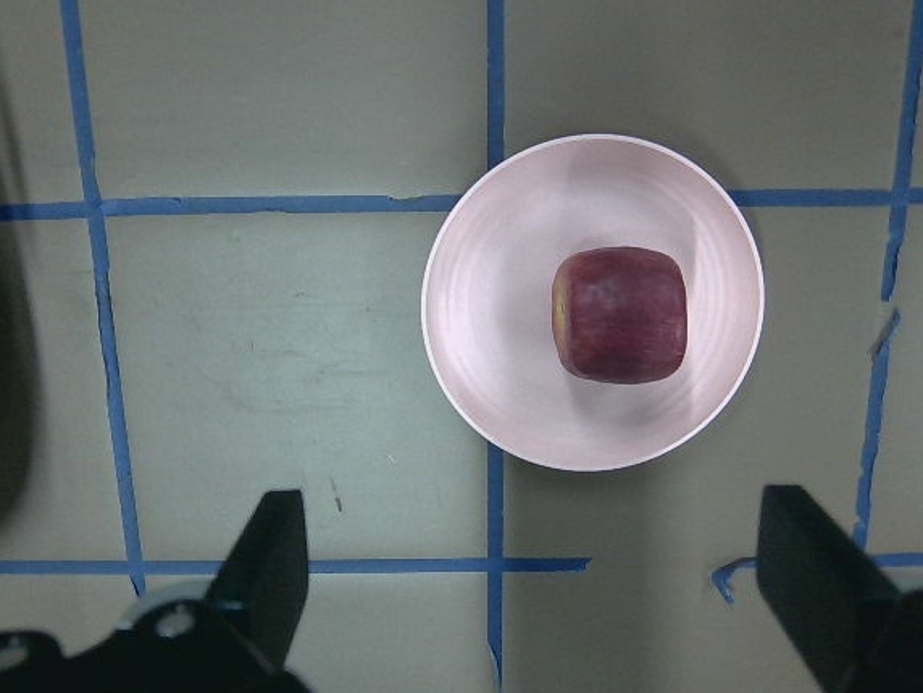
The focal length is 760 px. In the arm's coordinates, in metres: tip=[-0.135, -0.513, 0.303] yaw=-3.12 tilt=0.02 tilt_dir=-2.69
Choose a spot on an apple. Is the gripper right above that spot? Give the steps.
Apple: at (618, 298)
Where the gripper would land: (498, 289)
Error right in the image ≈ 0.059 m
Error up in the image ≈ 0.006 m
Image right, in the arm's axes = (cos(yaw), sin(yaw)) = (cos(-3.12), sin(-3.12)) = (-1.000, -0.022)
Image up, in the arm's axes = (-sin(yaw), cos(yaw)) = (0.022, -1.000)
Move = error right * image right + error up * image up = 0.059 * (-1.000, -0.022) + 0.006 * (0.022, -1.000) = (-0.059, -0.007) m
Goal = tip + move = (-0.135, -0.513) + (-0.059, -0.007) = (-0.194, -0.520) m
Distance to move = sqrt((-0.059)^2 + (-0.007)^2) = 0.059 m
Lined up (within 0.02 m)? 0.059 >= 0.02, so no
